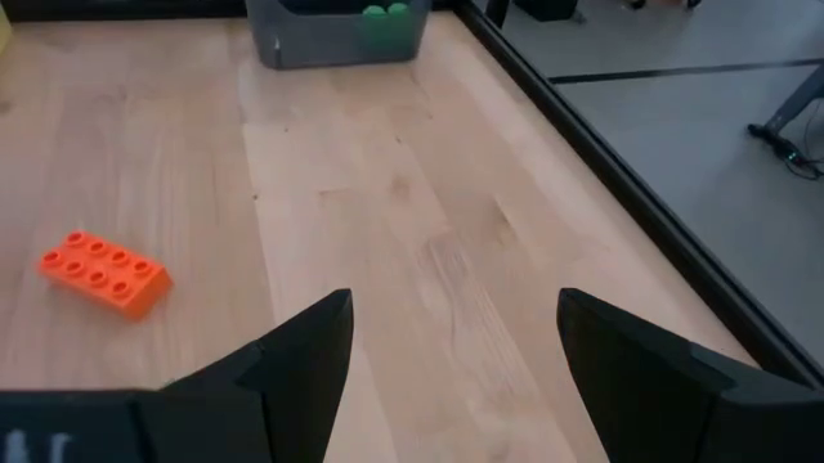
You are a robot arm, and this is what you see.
(1) Do we move right or left to line up with the orange block at pixel x=104, y=270?
Solution: Left.
(2) Estimate the distance from the camera to the orange block at pixel x=104, y=270.
Solution: About 9.3 inches.
